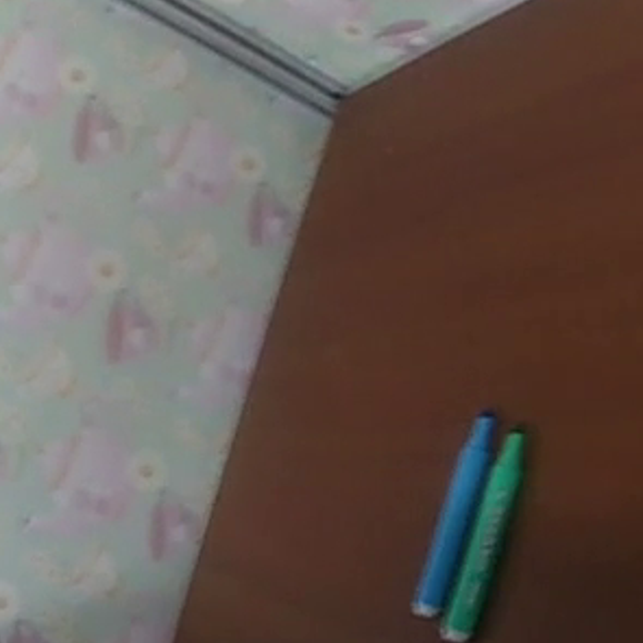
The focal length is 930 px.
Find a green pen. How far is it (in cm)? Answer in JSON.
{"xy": [487, 537], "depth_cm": 47.6}
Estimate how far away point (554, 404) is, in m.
0.493
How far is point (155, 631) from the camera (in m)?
0.800
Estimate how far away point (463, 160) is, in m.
0.677
